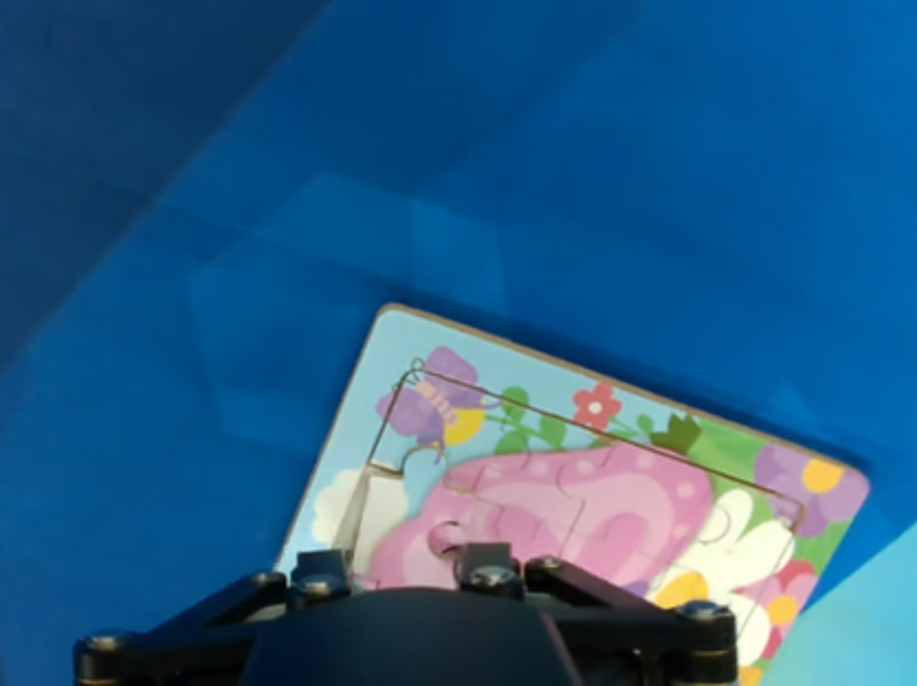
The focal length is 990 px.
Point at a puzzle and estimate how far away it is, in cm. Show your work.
Pixel: (498, 447)
Edge pixels: (332, 432), (806, 601)
Span in pixels = √((806 − 332)² + (601 − 432)²) = 503 px
Actual span ≈ 14.9 cm
Depth = focal length × actual span / span in pixels = 990 × 14.9 / 503 = 29.3 cm
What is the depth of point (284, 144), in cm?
24.6
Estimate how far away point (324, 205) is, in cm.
25.2
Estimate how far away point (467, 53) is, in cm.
24.1
